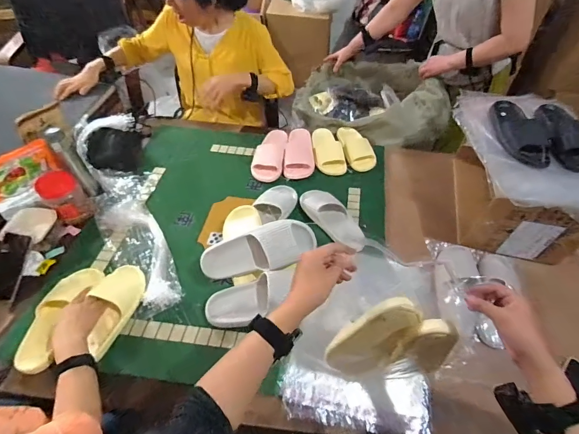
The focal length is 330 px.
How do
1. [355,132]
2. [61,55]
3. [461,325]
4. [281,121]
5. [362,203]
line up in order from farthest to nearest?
[61,55], [281,121], [355,132], [362,203], [461,325]

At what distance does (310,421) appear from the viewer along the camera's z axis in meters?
0.66

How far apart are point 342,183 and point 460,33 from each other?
2.091 ft

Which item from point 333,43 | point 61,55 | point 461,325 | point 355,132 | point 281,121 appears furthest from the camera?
point 333,43

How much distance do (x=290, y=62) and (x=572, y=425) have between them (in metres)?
2.25

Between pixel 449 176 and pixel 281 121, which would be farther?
pixel 281 121

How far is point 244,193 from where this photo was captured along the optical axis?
1.07m

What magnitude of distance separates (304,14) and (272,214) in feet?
5.25

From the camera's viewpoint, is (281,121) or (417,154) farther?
(281,121)

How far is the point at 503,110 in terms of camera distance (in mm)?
812

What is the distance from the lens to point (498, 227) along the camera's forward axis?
805 millimetres

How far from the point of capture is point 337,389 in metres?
0.68

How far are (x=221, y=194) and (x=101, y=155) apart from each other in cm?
42.3

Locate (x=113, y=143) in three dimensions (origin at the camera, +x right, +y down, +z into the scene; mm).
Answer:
(-569, -241, 1147)

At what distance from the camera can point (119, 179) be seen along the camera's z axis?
1.06m

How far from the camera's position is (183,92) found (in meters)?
1.33

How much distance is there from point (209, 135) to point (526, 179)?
1.01 meters

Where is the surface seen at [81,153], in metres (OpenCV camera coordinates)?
(-0.631, -0.194, 1.090)

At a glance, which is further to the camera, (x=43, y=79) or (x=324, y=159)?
(x=43, y=79)

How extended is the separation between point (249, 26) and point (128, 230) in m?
0.76

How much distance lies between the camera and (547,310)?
915mm

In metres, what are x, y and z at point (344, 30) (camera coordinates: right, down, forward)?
(0.369, -1.220, 2.125)

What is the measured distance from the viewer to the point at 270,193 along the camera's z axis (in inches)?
39.03
